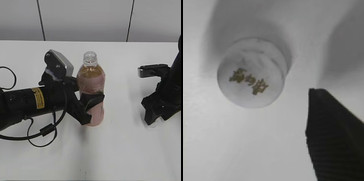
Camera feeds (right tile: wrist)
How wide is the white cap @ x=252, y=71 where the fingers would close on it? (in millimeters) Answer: around 28 millimeters
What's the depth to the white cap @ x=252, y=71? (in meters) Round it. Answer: around 0.12 meters
